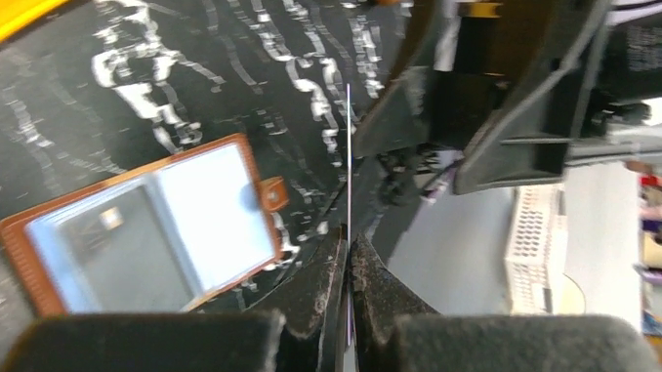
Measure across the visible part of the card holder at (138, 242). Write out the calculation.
True size ≈ 17.1 cm
Edges: (26, 287), (286, 194)
Size in pixels = sqrt((286 - 26)^2 + (287 - 194)^2) = 276 px
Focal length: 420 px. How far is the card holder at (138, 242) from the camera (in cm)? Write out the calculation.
Distance = focal length * true size / size in pixels = 420 * 17.1 / 276 = 26.0 cm
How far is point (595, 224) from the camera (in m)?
2.439
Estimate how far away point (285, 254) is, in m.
0.373
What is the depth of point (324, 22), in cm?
43.1
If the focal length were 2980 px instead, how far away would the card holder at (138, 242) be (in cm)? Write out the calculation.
Distance = focal length * true size / size in pixels = 2980 * 17.1 / 276 = 184.6 cm
